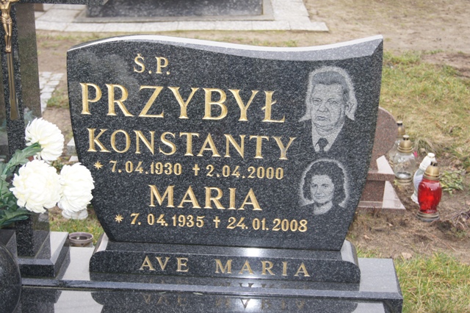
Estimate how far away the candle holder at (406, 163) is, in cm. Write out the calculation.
Edges: (403, 135), (409, 185)
Real span ≈ 23.4 cm
Apparent span = √((409 - 403)² + (185 - 135)²) = 50 px
Focal length ≈ 780 px
Distance from the camera = focal length × real span / apparent span = 780 × 23.4 / 50 = 365.0 cm
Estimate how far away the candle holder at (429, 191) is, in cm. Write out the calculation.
Edges: (431, 162), (430, 221)
Real span ≈ 25.1 cm
Apparent span = √((431 - 430)² + (221 - 162)²) = 59 px
Distance from the camera = focal length × real span / apparent span = 780 × 25.1 / 59 = 331.8 cm
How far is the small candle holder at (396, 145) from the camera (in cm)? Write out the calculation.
Edges: (402, 121), (390, 164)
Real span ≈ 21.7 cm
Apparent span = √((402 - 390)² + (164 - 121)²) = 45 px
Distance from the camera = focal length × real span / apparent span = 780 × 21.7 / 45 = 376.1 cm
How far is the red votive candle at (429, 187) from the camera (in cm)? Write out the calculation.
Edges: (431, 162), (430, 221)
Real span ≈ 25.1 cm
Apparent span = √((431 - 430)² + (221 - 162)²) = 59 px
Distance from the camera = focal length × real span / apparent span = 780 × 25.1 / 59 = 331.8 cm
